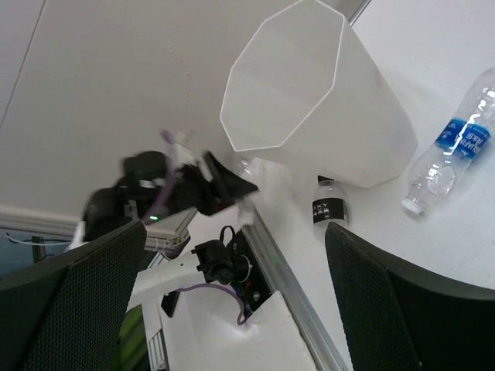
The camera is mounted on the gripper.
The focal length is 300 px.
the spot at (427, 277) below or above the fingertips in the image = Below.
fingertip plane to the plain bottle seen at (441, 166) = 23cm.
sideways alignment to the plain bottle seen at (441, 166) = Right by 29cm.
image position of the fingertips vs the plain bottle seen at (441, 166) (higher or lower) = Lower.
